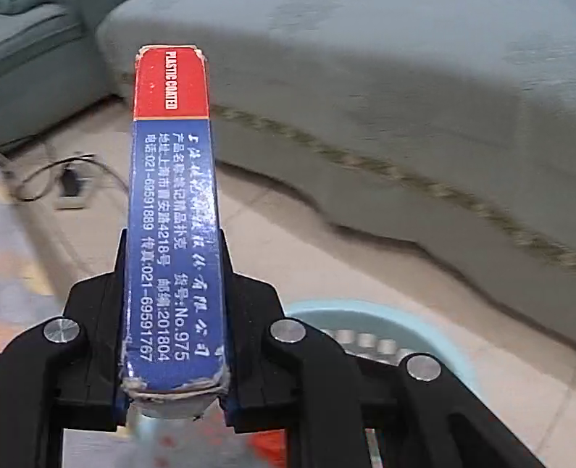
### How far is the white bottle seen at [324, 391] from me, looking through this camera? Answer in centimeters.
Not in the image.

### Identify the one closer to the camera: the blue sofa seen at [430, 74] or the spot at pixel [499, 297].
The blue sofa seen at [430, 74].

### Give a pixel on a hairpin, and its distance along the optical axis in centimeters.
Can't see any hairpin.

